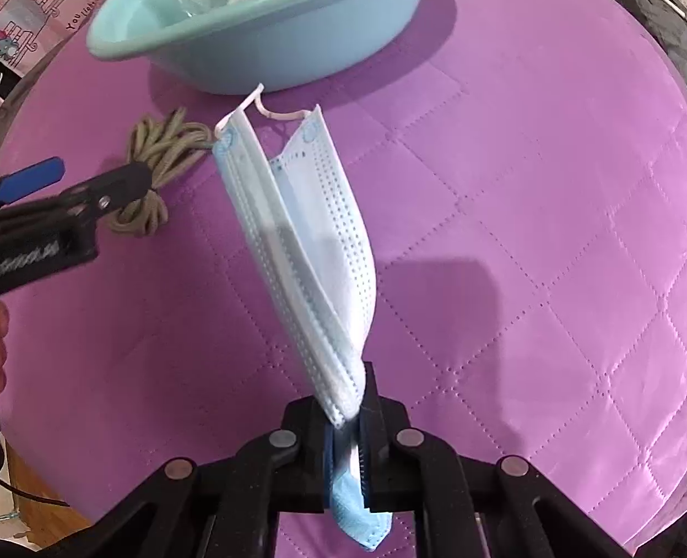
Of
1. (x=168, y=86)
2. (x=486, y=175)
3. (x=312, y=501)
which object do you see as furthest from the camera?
(x=168, y=86)

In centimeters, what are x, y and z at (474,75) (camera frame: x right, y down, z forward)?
(8.7, -13.7, 18.5)

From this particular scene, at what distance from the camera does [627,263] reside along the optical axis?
142 millimetres

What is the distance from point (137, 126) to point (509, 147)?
239 millimetres

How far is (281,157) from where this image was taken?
10.8 centimetres

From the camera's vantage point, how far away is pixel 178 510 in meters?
0.051

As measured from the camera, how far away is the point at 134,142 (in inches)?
7.27

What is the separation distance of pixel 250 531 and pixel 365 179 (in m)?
0.171

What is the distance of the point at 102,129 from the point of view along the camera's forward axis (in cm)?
23.7

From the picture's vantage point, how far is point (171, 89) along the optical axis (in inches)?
9.09

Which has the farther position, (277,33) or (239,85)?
(239,85)

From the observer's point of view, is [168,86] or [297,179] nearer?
[297,179]

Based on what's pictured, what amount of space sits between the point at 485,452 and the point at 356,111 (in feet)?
0.676

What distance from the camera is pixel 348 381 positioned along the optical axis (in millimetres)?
88

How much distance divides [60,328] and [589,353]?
1.179 feet

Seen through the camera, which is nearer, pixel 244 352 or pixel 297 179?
pixel 297 179

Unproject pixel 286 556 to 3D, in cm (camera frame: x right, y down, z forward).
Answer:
(-3.3, 15.7, 14.3)

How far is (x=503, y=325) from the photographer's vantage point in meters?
0.152

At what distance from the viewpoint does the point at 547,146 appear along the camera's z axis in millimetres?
166

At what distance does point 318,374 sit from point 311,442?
18 millimetres

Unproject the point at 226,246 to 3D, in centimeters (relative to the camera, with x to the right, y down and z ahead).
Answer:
(-6.8, -1.9, 18.9)

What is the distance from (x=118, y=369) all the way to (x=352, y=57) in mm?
246

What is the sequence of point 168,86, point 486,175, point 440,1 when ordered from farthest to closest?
1. point 168,86
2. point 440,1
3. point 486,175
